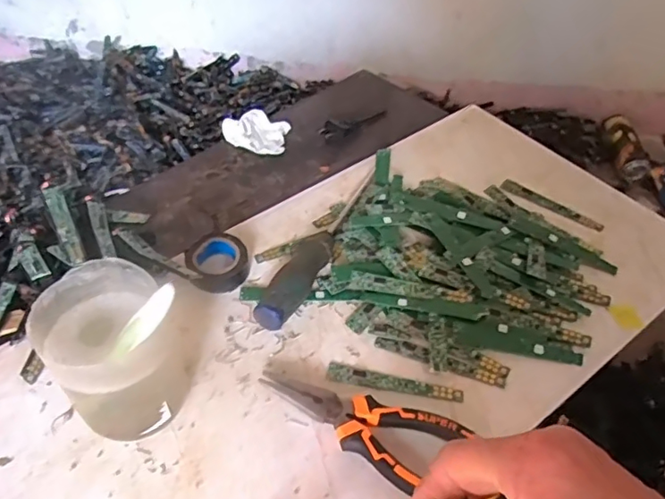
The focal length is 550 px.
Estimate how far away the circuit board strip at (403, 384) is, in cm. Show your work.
Edges: (327, 370), (463, 397)
Physical size across the line of sight: about 10.3 cm
Size in the image = sqrt((463 - 327)^2 + (397 - 370)^2) = 139 px
Distance = focal length * physical size / size in the image = 550 * 10.3 / 139 = 40.8 cm
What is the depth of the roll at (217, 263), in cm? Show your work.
Edges: (185, 263), (249, 263)
Physical size across the line of sight: about 5.5 cm
Size in the image = 249 - 185 = 64 px
Distance = focal length * physical size / size in the image = 550 * 5.5 / 64 = 47.3 cm
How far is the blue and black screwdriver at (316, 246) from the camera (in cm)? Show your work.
Edges: (373, 168), (262, 328)
Physical size across the line of sight: about 16.7 cm
Size in the image = sqrt((373 - 262)^2 + (328 - 168)^2) = 195 px
Distance = focal length * physical size / size in the image = 550 * 16.7 / 195 = 47.1 cm
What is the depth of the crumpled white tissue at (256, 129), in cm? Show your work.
Edges: (222, 121), (285, 142)
Physical size across the line of sight: about 7.2 cm
Size in the image = sqrt((285 - 222)^2 + (142 - 121)^2) = 66 px
Distance = focal length * physical size / size in the image = 550 * 7.2 / 66 = 60.0 cm
